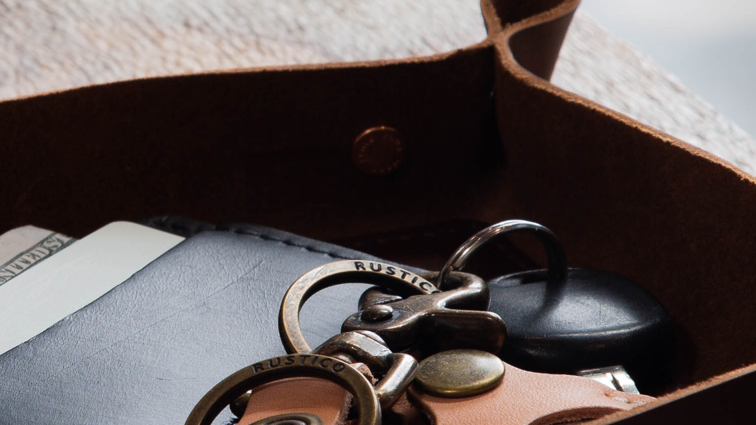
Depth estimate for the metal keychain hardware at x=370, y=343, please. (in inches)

17.9 inches

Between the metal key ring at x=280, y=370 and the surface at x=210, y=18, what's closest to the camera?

the metal key ring at x=280, y=370

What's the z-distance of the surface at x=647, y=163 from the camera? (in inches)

19.5 inches

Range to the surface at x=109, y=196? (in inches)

20.8 inches

